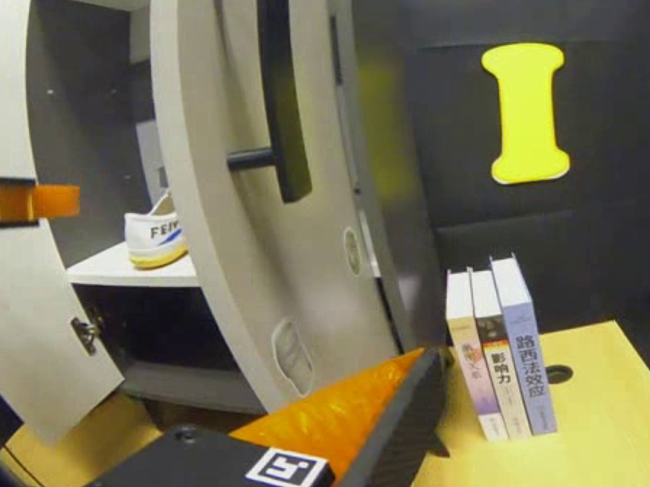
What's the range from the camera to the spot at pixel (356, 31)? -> 38.0 centimetres
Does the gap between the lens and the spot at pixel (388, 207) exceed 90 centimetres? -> no
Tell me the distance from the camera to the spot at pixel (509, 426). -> 54.9 centimetres
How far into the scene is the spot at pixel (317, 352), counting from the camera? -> 28.9 centimetres
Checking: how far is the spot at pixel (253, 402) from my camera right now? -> 56.9 centimetres
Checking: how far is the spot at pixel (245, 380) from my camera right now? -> 62.6 centimetres
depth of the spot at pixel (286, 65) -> 20.5 centimetres
